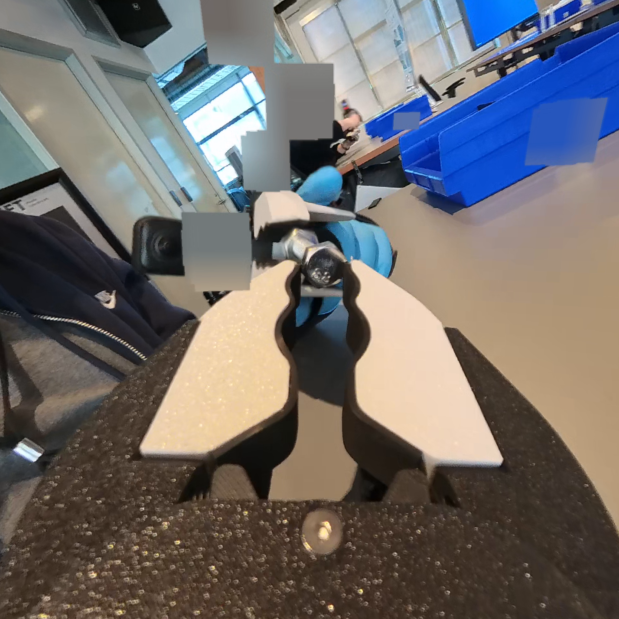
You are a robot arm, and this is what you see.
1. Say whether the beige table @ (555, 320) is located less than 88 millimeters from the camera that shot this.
No.
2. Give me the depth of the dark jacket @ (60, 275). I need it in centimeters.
36.4 centimeters.
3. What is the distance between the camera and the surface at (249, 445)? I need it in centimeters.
6.9 centimeters.
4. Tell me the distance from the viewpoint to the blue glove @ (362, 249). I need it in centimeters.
24.6 centimeters.
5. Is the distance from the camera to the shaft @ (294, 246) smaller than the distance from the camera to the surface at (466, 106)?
Yes.
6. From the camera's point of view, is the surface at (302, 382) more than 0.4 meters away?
No.
